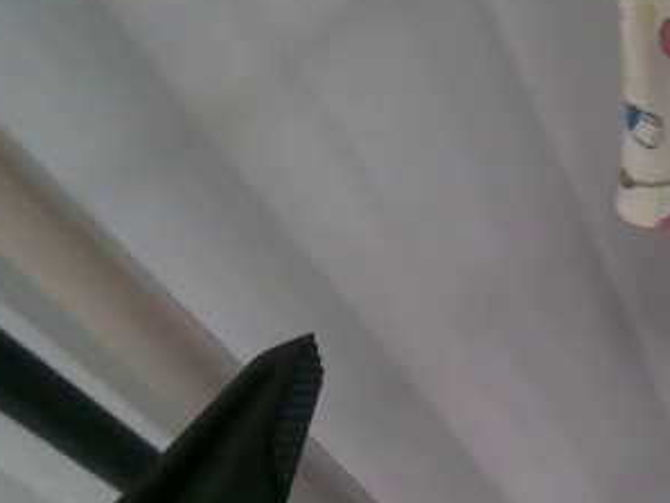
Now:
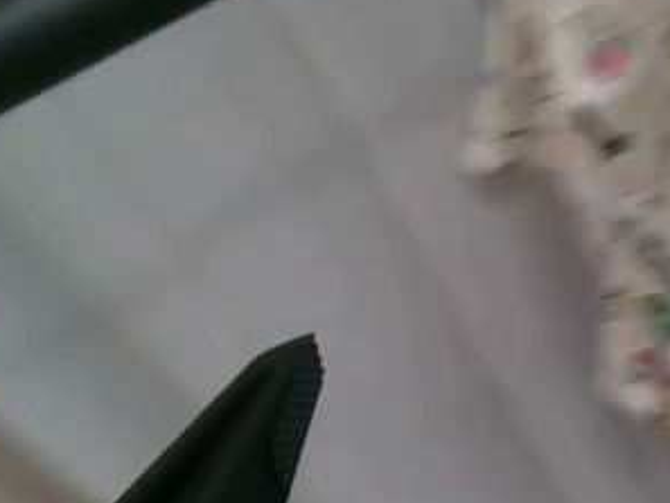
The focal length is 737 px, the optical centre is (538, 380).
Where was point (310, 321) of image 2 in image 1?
[401, 155]
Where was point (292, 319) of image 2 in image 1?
[383, 151]
